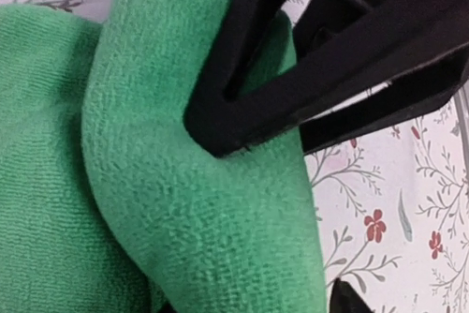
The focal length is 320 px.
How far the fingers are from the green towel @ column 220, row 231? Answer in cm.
Distance is 4.2 centimeters.

